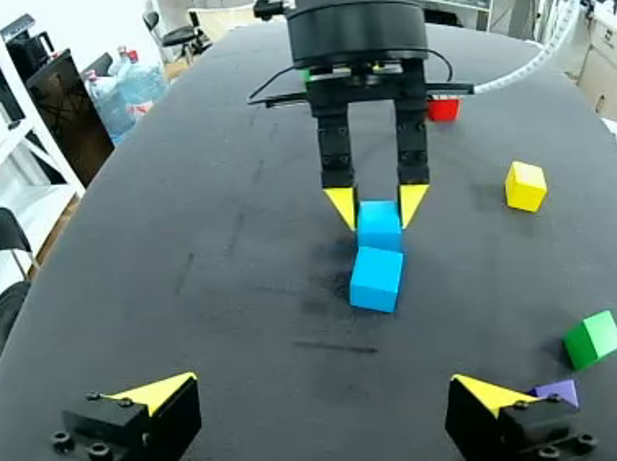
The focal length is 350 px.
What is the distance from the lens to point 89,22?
62.90 inches

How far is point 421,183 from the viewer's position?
223 millimetres

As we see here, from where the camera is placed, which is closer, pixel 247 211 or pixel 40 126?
pixel 247 211

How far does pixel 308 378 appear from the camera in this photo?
202 millimetres

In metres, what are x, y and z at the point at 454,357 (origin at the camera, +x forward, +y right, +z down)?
(0.199, 0.095, 0.082)

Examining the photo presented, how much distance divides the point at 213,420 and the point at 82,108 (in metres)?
1.879

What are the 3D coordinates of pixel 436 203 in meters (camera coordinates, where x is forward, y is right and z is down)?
(0.284, 0.110, -0.024)

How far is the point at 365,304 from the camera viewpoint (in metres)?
0.223

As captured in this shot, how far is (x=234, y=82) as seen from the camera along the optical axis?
0.468 meters

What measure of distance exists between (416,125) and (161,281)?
0.224 metres

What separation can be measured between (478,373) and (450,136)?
25.2 cm

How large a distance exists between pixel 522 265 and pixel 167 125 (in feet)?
1.418

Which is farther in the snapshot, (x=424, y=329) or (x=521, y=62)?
(x=521, y=62)

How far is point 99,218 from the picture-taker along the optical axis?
0.317m

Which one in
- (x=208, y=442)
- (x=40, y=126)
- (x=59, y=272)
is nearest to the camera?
(x=208, y=442)

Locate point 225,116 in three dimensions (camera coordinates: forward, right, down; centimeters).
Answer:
(40.6, -10.4, -14.3)

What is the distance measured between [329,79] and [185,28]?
7.759ft

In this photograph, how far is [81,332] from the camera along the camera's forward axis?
233 mm

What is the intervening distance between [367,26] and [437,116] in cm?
26.3

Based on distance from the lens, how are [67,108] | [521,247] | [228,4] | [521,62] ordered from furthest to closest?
[228,4], [67,108], [521,62], [521,247]

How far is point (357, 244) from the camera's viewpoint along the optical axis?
0.264 meters

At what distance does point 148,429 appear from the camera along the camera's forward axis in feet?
0.225

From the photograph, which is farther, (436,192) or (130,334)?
(436,192)
